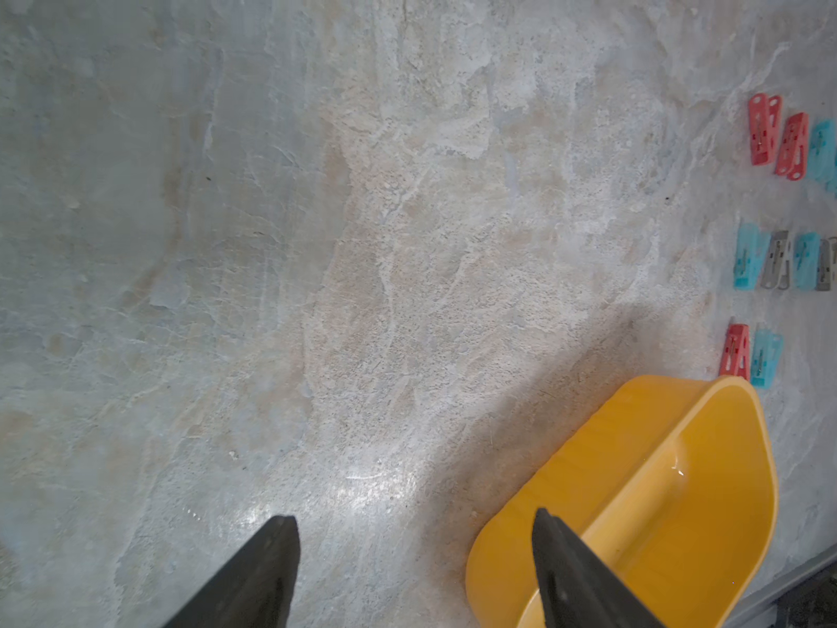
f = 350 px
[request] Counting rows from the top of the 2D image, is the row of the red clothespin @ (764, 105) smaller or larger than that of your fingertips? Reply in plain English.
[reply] The row number is smaller for the red clothespin @ (764, 105).
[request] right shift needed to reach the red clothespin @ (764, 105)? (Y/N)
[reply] Y
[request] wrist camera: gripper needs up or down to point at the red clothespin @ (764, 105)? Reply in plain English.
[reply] In this camera frame, the fingers aim at the red clothespin @ (764, 105) once they move up.
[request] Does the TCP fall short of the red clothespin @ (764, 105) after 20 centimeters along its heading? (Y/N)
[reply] Y
